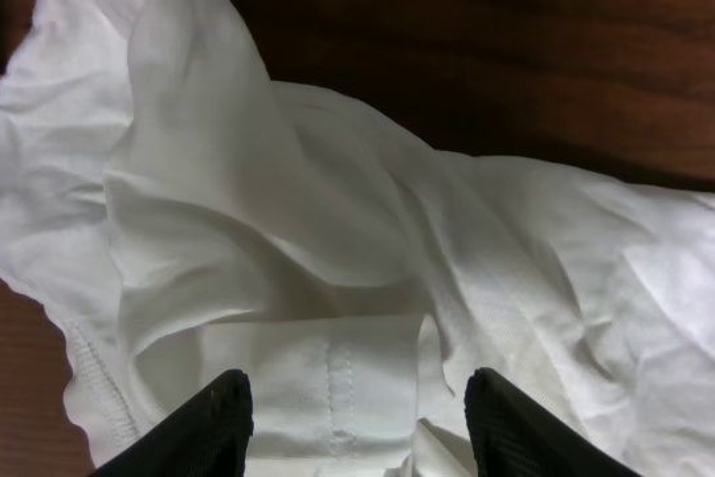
What's the planar correction from the current tool axis to the white fabric seen at (231, 225)?

1.3 in to the left / 1.0 in up

What distance separates the white fabric seen at (231, 225) from the camera?

approx. 4.4 in

